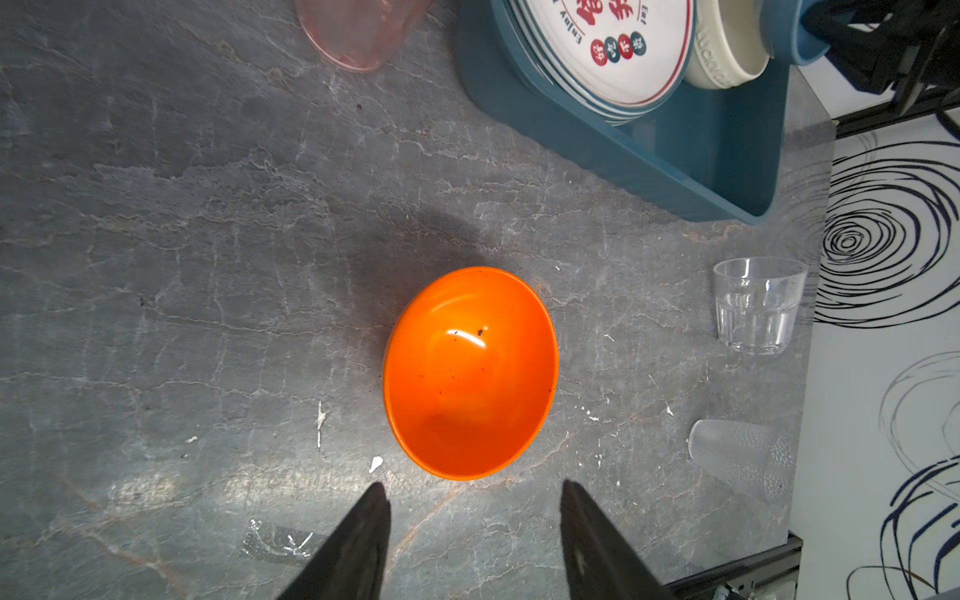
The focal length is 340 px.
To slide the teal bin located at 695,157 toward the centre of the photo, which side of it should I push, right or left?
right

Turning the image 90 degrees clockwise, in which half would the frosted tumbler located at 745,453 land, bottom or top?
bottom

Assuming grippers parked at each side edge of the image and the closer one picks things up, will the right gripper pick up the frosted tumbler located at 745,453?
yes

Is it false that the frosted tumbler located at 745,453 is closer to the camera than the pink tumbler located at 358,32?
yes

